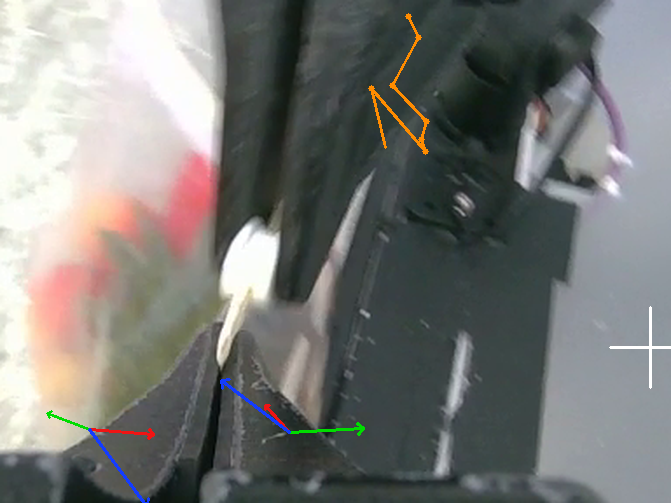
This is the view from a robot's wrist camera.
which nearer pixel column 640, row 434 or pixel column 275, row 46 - pixel column 275, row 46
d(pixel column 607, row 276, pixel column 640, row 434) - 10.3cm
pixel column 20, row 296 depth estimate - 40.2cm
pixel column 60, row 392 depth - 37.7cm
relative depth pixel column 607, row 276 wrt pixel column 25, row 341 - 7.8cm
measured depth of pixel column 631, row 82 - 55.9cm
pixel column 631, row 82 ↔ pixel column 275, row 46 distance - 51.6cm
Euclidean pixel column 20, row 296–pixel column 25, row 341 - 3.1cm
